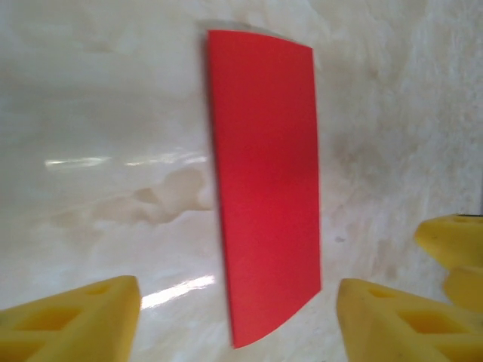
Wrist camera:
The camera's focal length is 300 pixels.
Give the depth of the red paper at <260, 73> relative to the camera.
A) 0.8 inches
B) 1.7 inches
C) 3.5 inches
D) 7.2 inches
D
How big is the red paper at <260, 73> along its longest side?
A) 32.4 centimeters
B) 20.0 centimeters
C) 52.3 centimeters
B
